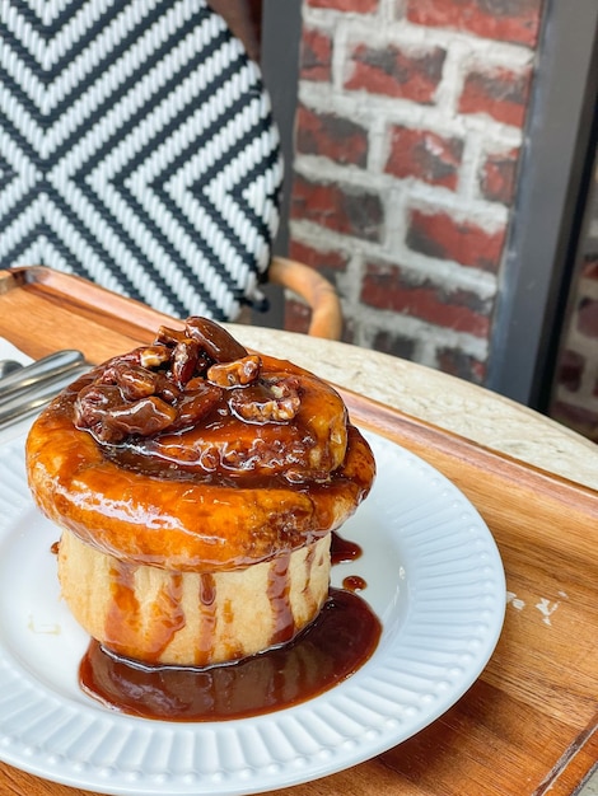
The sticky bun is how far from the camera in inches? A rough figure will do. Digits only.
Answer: 17
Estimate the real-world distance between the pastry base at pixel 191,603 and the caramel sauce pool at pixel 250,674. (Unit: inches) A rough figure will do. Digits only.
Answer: 1
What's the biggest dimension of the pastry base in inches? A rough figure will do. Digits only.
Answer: 3
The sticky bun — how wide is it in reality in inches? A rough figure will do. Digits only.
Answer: 4
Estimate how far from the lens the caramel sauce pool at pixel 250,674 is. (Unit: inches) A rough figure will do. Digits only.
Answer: 18
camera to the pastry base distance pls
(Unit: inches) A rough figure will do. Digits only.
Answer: 18
